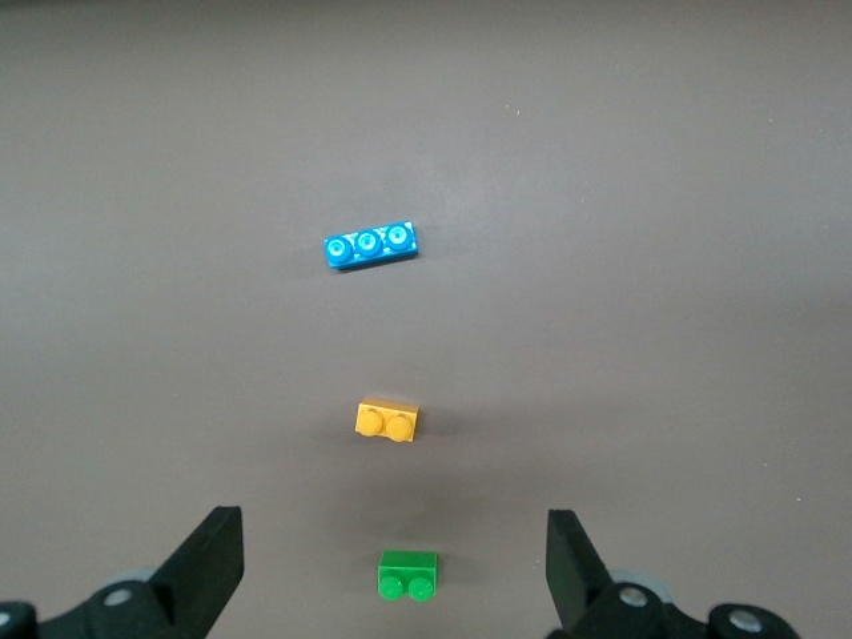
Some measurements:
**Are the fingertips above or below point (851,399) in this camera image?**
Below

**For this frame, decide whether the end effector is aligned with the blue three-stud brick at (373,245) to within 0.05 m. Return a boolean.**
False

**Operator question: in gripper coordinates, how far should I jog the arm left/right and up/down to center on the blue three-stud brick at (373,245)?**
4.9 cm left, then 11.2 cm up

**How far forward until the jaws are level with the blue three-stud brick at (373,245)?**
38.1 cm

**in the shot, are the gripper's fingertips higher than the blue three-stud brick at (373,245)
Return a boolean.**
False

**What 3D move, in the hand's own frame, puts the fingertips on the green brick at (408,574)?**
1.4 cm left, then 23.9 cm down, then 36.9 cm forward

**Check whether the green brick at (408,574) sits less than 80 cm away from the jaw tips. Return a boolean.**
True

